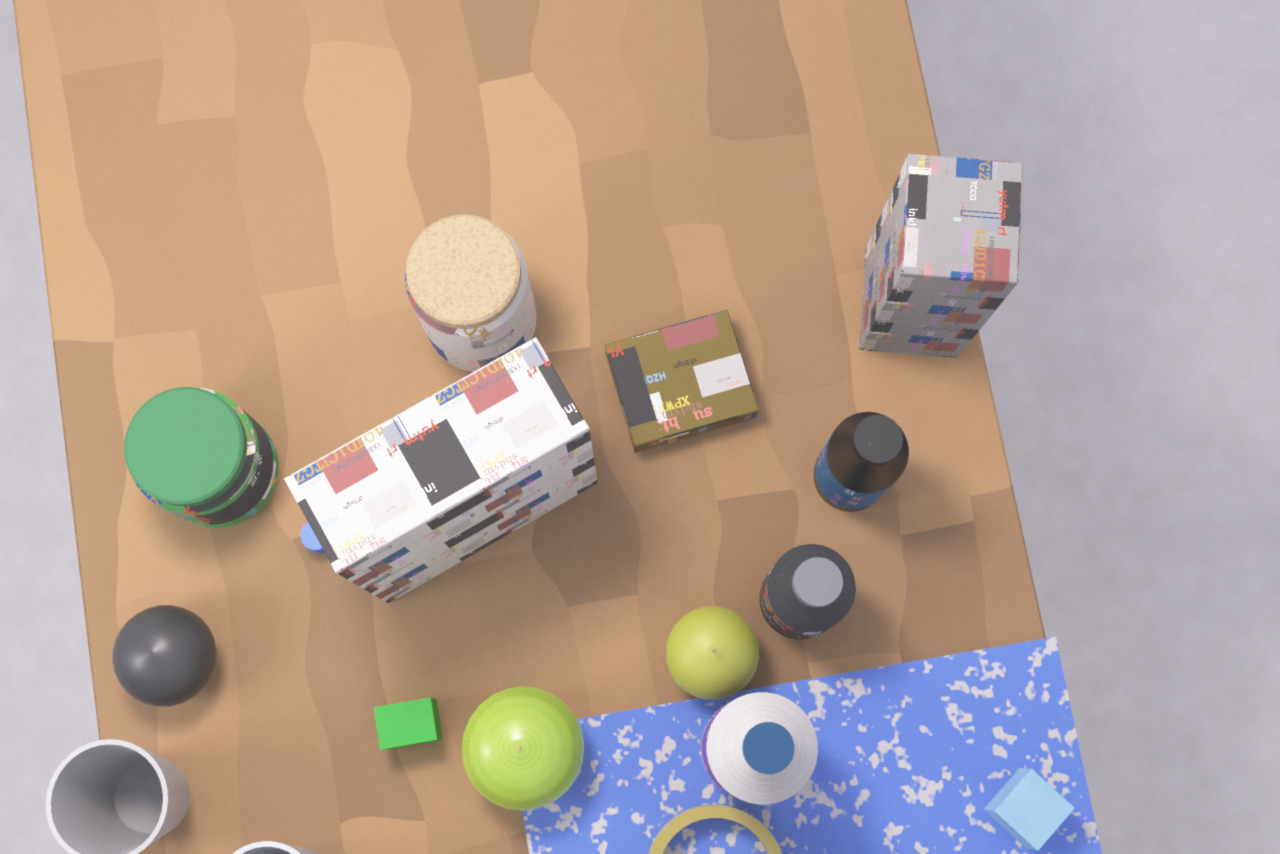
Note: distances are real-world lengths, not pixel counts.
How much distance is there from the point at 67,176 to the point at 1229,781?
1.449m

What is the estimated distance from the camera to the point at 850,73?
49.16 inches

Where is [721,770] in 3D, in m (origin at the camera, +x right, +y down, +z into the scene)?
(0.049, 0.207, 1.036)

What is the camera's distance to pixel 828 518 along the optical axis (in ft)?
3.900

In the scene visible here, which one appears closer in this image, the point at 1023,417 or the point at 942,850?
the point at 942,850

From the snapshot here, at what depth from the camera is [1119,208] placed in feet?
6.931

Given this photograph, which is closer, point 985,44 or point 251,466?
point 251,466

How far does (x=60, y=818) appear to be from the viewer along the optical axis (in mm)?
1066

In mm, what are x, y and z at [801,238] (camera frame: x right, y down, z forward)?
(115, -134, 1226)

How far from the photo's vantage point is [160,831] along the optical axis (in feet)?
3.489

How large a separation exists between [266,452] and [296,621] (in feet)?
0.391

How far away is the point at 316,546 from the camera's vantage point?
1.163m

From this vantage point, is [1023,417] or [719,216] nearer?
[719,216]

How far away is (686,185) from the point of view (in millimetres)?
1233

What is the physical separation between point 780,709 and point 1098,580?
1.092 metres

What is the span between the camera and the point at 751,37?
49.36 inches

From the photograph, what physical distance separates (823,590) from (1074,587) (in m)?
1.054
